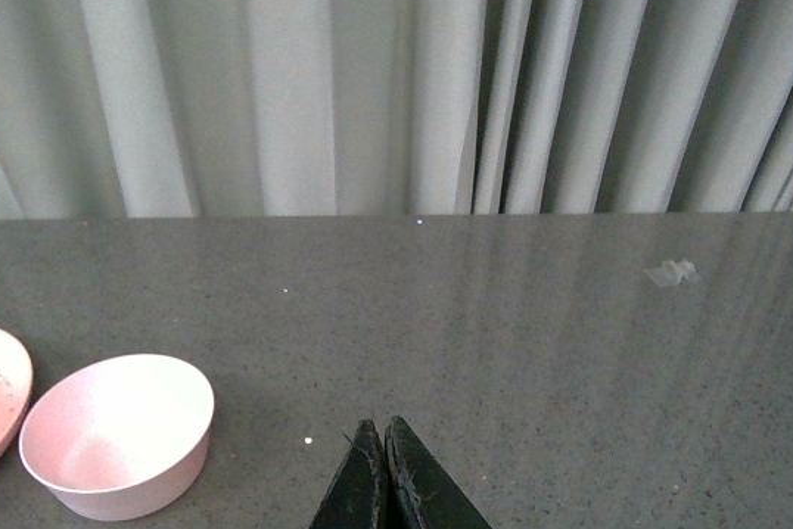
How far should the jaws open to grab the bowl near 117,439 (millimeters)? roughly 120 mm
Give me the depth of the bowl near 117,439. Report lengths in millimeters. That's 414 mm.
